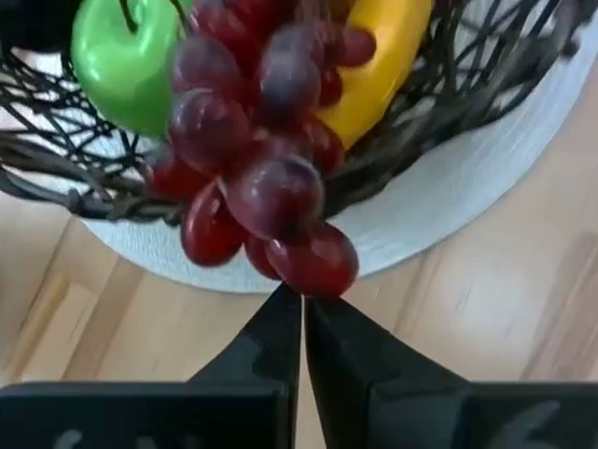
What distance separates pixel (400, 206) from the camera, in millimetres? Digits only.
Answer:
207
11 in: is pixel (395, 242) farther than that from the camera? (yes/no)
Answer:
No.
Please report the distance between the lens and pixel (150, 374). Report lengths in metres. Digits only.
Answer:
0.214
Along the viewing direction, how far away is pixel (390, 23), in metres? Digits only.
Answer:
0.175
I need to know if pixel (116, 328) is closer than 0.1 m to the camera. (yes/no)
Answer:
No.
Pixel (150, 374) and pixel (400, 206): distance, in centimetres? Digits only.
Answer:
16.1
